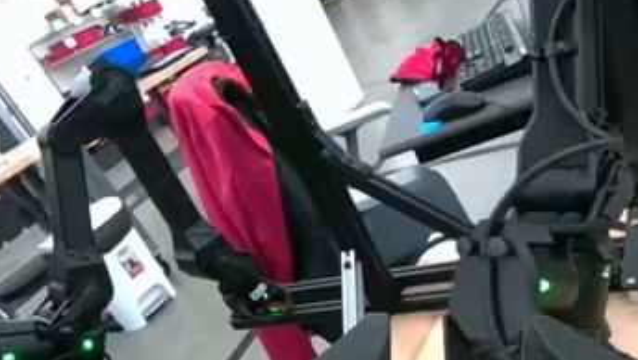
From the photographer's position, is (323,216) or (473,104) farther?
(473,104)

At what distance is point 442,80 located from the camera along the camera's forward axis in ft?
4.28

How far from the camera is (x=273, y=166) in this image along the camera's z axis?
138.1 cm

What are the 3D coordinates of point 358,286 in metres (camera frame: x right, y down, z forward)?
(0.050, 0.132, 0.737)

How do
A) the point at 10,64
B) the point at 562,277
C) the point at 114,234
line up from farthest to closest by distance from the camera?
the point at 10,64
the point at 114,234
the point at 562,277

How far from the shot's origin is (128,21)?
541.7 centimetres

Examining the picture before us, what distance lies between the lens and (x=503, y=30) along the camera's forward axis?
1.34m

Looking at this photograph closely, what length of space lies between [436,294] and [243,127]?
30.09 inches

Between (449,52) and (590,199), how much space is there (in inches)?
39.94

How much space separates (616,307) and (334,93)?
3975mm

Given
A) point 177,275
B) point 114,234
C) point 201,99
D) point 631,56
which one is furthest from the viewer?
point 177,275

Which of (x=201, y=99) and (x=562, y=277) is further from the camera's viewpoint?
(x=201, y=99)

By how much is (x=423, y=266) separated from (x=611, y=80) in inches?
15.11

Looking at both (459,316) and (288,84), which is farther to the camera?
(288,84)

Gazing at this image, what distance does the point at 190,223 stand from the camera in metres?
0.88

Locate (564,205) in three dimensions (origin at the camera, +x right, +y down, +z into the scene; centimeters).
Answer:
(16.2, 1.6, 38.0)

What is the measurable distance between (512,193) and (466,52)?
1001 millimetres

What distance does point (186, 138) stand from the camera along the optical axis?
1.41 meters

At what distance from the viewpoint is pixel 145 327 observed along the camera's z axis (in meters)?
3.29

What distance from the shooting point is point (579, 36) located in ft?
1.30

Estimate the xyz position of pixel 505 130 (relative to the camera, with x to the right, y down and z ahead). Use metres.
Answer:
(0.334, -0.088, 1.057)

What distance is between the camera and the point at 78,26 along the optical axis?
513.0 cm

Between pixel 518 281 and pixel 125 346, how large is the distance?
3165 millimetres
